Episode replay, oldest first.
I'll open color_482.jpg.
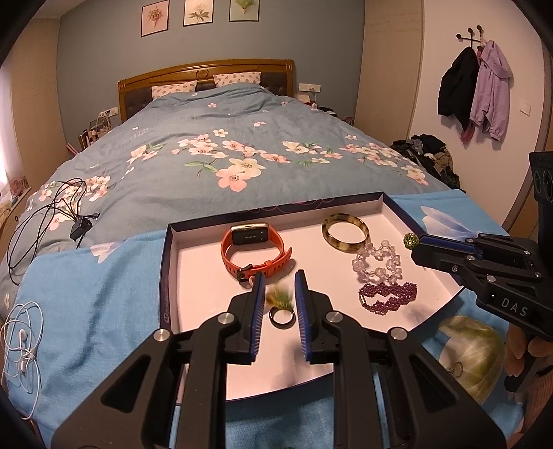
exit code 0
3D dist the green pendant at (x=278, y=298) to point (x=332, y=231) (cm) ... 11.7
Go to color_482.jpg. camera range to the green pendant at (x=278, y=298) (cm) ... 18.9
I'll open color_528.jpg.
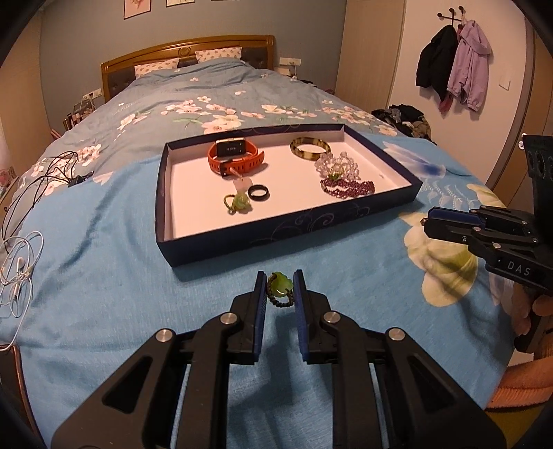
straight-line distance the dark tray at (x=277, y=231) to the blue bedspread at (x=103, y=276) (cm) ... 16.6
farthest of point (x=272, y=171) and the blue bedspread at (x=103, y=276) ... point (x=272, y=171)
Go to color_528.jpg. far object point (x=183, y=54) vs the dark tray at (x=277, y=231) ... point (x=183, y=54)
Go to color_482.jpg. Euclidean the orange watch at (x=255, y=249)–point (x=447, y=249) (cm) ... 18.9
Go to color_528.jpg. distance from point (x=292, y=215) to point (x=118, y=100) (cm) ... 161.2
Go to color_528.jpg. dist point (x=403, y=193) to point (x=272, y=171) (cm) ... 16.4
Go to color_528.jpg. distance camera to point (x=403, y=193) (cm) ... 21.9
